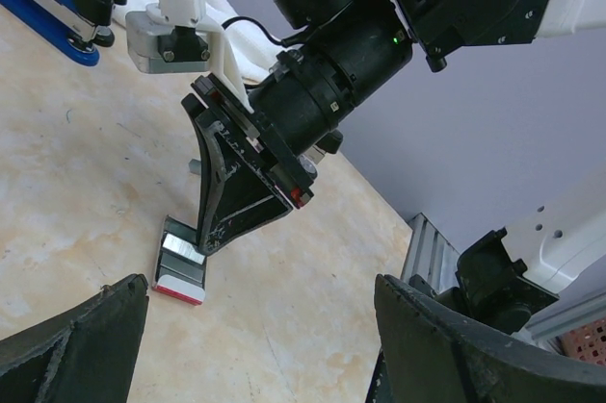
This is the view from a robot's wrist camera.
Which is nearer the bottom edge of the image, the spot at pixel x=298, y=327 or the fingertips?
The spot at pixel x=298, y=327 is closer to the bottom edge than the fingertips.

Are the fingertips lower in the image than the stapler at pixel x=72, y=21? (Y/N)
Y.

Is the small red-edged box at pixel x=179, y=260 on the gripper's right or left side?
I'd say left.

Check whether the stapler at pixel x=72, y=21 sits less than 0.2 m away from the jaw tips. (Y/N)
N

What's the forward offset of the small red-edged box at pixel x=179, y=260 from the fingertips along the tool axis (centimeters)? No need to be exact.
Roughly 11 cm ahead of the tips.

